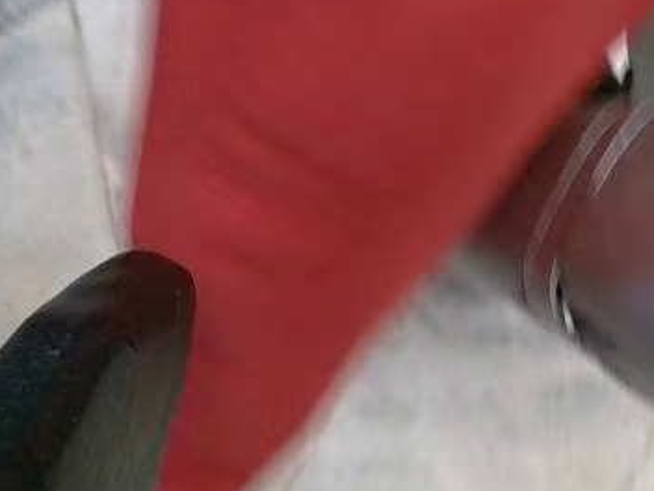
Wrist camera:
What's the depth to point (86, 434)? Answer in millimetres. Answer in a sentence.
The z-distance from the camera to point (86, 434) is 66mm.
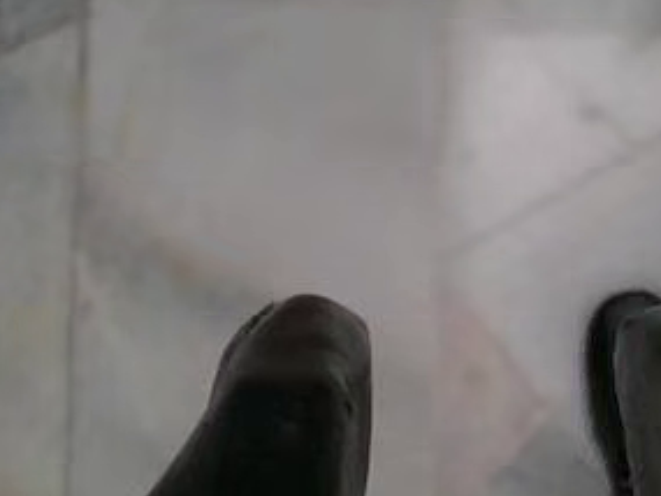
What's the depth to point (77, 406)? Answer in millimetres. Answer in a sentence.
The z-distance from the camera to point (77, 406) is 683mm.
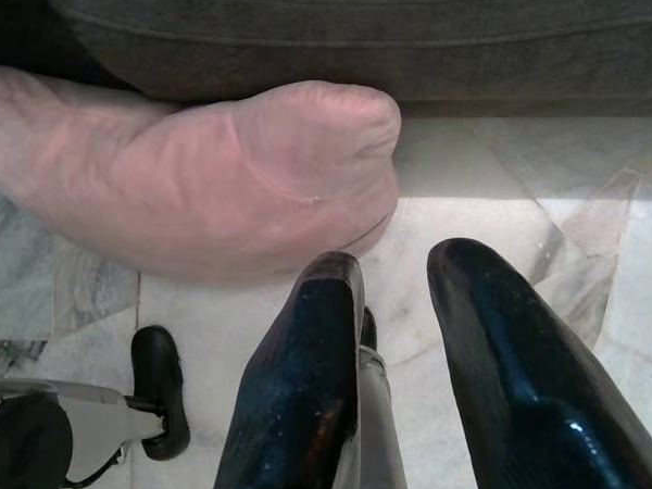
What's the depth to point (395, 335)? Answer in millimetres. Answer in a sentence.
The z-distance from the camera to point (395, 335) is 656mm.
